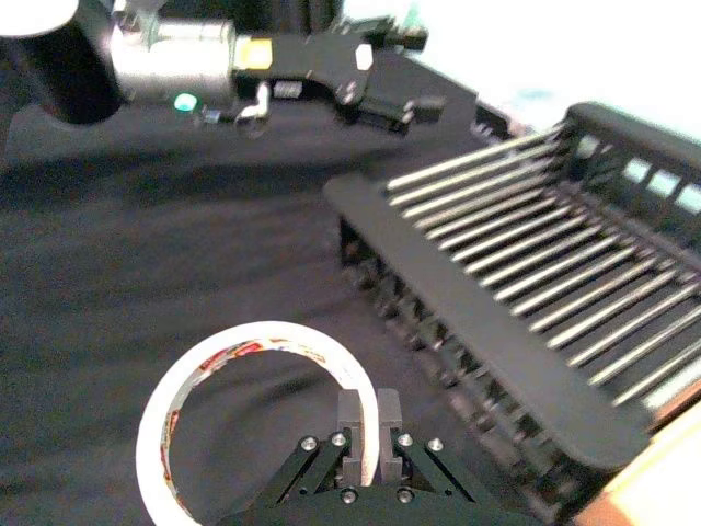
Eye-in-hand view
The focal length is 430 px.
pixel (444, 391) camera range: 26.2cm
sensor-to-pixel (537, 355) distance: 17.9cm
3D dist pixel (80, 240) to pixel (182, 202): 9.7cm
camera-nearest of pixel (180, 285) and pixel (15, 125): pixel (180, 285)
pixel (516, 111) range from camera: 45.4cm
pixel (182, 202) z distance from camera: 43.0cm
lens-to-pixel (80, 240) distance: 38.9cm
